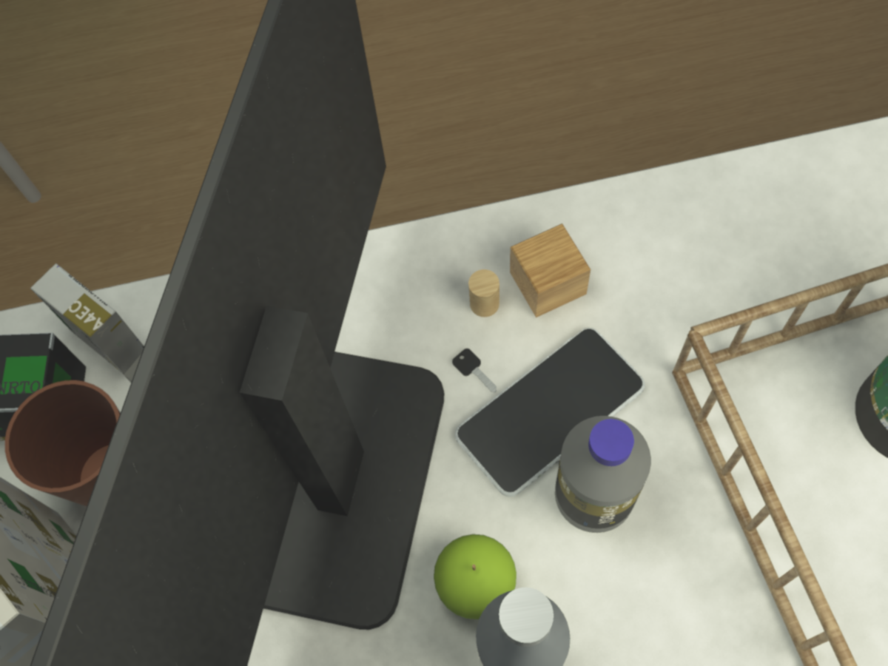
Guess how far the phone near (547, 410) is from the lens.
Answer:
roughly 33.5 inches
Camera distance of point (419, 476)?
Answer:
roughly 32.8 inches
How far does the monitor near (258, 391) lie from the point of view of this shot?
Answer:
roughly 22.8 inches
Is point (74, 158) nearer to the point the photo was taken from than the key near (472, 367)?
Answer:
no
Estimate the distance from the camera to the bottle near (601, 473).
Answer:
roughly 28.2 inches
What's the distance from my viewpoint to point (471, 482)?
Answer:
roughly 33.0 inches
